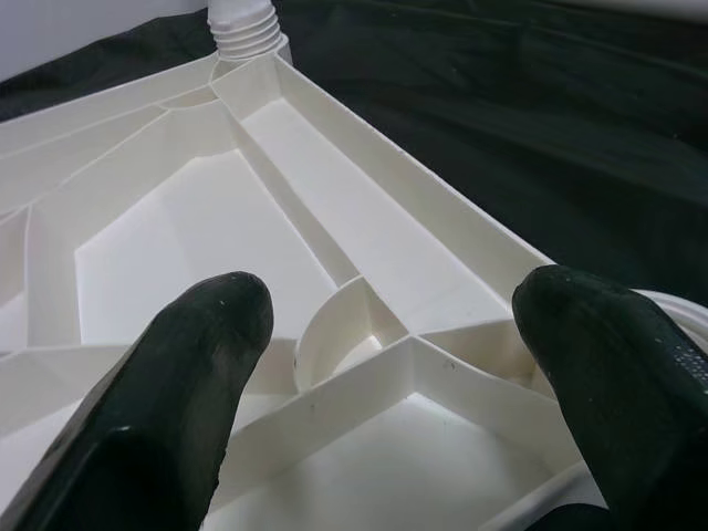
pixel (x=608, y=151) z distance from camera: 26 cm.
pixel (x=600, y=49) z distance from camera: 36 cm.
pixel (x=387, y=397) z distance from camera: 15 cm.
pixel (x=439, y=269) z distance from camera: 18 cm.
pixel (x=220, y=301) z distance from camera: 8 cm.
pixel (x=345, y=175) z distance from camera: 25 cm.
